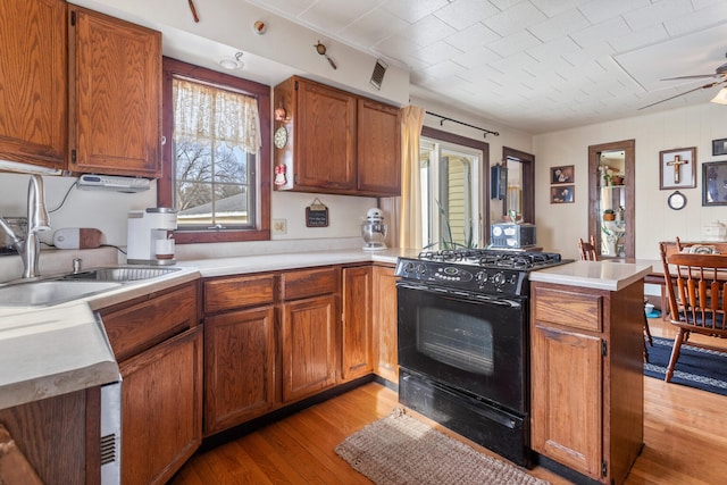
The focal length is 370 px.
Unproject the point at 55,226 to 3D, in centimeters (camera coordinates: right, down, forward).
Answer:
(-154, -8, 185)

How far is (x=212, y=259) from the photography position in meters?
2.31

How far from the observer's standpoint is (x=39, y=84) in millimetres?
1529

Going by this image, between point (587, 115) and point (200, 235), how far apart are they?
181 inches

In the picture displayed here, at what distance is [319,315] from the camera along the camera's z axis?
2242mm

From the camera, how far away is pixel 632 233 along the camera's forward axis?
4.69 metres

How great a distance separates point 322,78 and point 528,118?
315 centimetres

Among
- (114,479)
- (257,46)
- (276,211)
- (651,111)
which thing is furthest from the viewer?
(651,111)

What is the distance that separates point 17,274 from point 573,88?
4.37 m

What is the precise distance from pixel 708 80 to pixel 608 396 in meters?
3.58

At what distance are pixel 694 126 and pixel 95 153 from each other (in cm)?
574

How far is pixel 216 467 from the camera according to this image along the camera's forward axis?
5.64 ft

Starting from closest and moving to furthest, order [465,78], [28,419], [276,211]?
[28,419] < [276,211] < [465,78]

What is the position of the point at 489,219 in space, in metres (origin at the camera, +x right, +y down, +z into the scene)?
(1.56, -0.28, 4.59)

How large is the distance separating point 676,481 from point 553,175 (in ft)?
14.7

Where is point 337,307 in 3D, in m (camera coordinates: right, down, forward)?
(-0.16, 0.41, 2.33)

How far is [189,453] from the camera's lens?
5.40 feet

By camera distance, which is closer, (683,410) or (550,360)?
(550,360)

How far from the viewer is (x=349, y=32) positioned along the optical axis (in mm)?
2496

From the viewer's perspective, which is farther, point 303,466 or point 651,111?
point 651,111

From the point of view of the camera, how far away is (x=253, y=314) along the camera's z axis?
6.43ft

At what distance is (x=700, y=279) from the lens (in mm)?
2348

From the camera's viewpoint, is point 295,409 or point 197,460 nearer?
point 197,460
